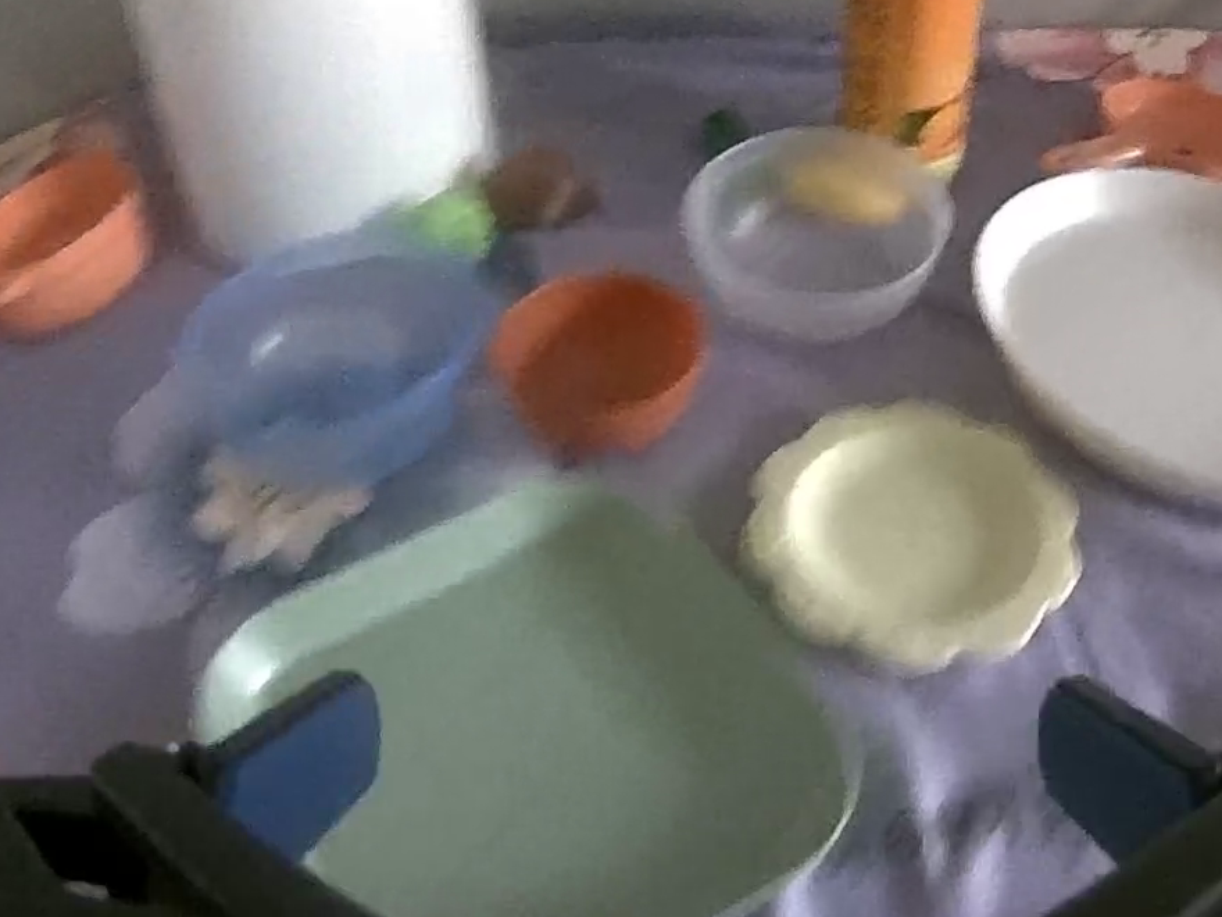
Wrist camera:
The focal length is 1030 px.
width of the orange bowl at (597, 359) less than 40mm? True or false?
false
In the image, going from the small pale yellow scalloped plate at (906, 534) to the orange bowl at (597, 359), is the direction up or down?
up
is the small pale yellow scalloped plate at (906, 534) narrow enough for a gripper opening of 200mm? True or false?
true
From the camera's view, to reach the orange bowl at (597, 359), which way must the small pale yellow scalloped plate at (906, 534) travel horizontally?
left
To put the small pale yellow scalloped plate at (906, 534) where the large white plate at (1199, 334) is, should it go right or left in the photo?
right
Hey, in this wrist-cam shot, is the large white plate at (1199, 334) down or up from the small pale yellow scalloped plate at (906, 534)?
up
